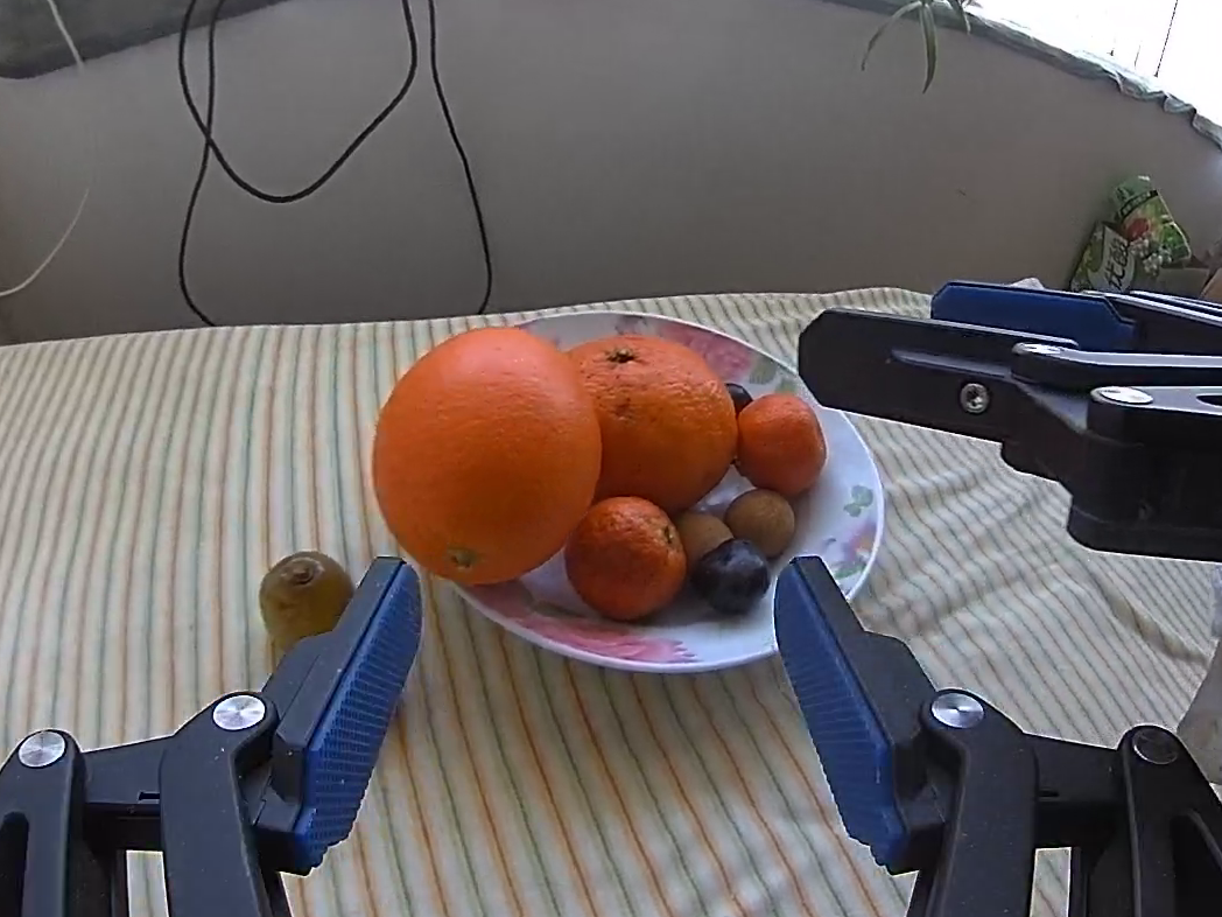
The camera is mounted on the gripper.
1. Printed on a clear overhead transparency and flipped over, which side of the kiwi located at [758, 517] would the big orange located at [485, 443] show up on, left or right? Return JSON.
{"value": "right"}
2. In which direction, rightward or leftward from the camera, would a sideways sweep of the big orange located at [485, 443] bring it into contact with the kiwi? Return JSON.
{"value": "rightward"}
